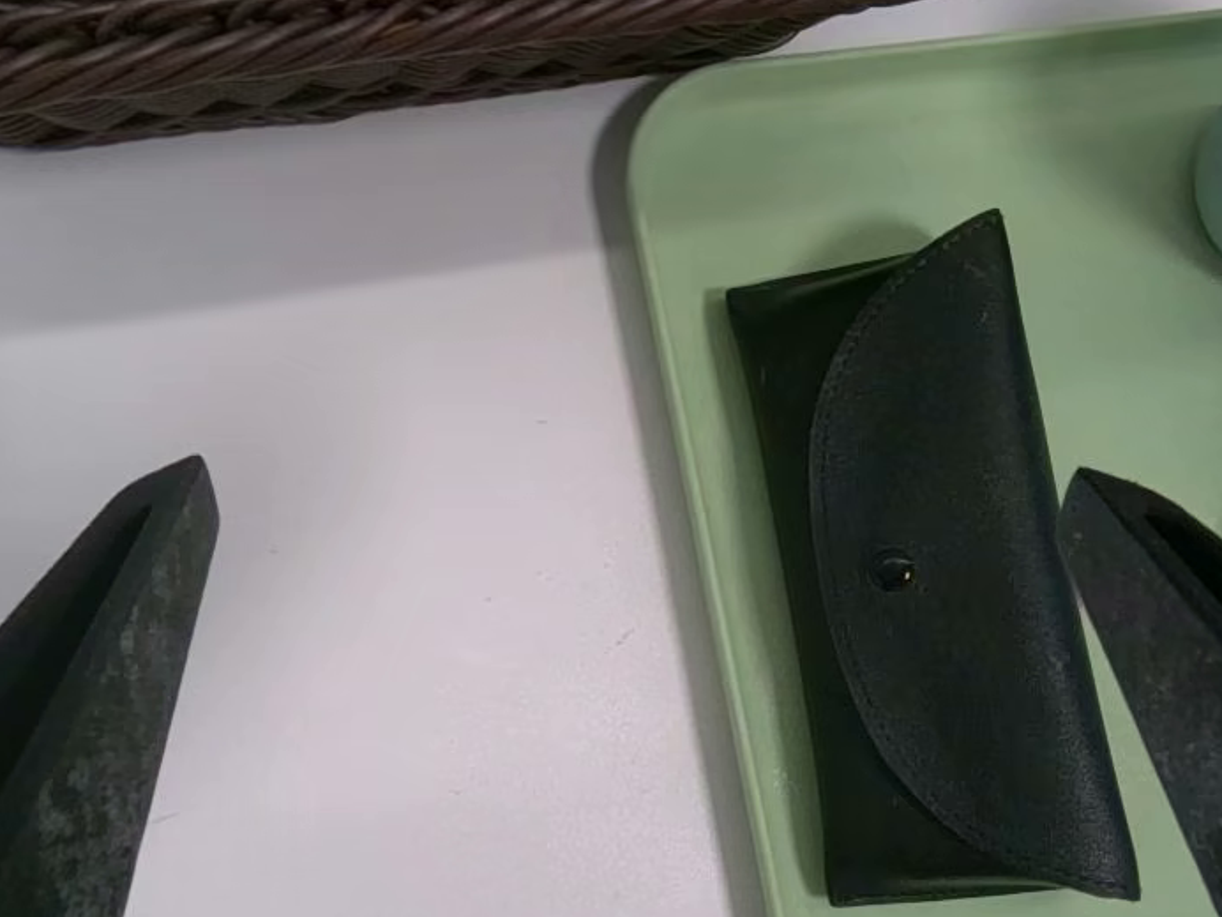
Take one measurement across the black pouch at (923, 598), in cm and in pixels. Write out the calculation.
Actual span: about 16.1 cm
Endpoints: (855, 267), (985, 894)
Apparent span = sqrt((985 - 855)^2 + (894 - 267)^2) = 640 px
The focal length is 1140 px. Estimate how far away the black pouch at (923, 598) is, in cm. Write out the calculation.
Distance = focal length * actual span / apparent span = 1140 * 16.1 / 640 = 28.7 cm
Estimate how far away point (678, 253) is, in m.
0.32
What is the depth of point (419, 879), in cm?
28.6
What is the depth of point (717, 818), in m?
0.30
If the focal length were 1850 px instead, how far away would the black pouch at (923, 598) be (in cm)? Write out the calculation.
Distance = focal length * actual span / apparent span = 1850 * 16.1 / 640 = 46.5 cm
